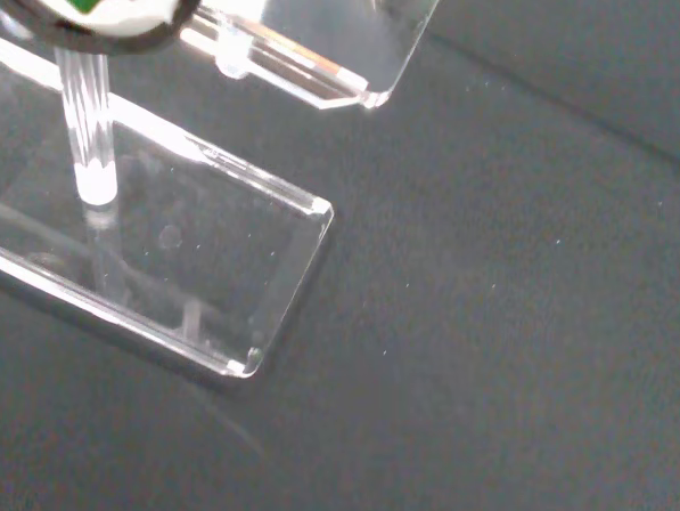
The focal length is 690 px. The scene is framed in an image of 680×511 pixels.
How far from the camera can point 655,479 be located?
0.332 meters

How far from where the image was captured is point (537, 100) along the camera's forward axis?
416mm

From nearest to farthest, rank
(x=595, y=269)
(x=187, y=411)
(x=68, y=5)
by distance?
(x=68, y=5)
(x=187, y=411)
(x=595, y=269)

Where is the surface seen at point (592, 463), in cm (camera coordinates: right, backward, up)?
(11.8, -32.7, -9.7)

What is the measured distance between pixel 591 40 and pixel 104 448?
375 millimetres

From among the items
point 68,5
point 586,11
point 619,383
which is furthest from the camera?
point 586,11

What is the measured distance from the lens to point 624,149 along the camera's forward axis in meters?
0.417

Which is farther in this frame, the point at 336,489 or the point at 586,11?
the point at 586,11

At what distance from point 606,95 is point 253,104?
0.221 metres

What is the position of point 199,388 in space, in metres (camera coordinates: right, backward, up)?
(-0.059, -0.295, -0.056)

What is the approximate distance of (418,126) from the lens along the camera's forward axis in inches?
15.17

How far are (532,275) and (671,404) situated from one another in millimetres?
93

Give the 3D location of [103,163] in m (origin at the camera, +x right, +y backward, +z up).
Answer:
(-0.099, -0.293, 0.038)

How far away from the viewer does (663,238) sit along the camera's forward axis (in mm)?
396

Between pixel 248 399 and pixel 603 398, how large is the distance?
0.570 feet

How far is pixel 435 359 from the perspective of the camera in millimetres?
329

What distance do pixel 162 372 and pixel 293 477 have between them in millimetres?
70

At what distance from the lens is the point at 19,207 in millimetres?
308

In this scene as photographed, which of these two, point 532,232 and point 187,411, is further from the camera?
point 532,232

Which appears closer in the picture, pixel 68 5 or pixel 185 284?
pixel 68 5

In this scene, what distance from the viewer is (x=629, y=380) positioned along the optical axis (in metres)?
0.351

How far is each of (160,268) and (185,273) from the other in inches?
0.44

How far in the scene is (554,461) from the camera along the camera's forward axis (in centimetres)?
32.2
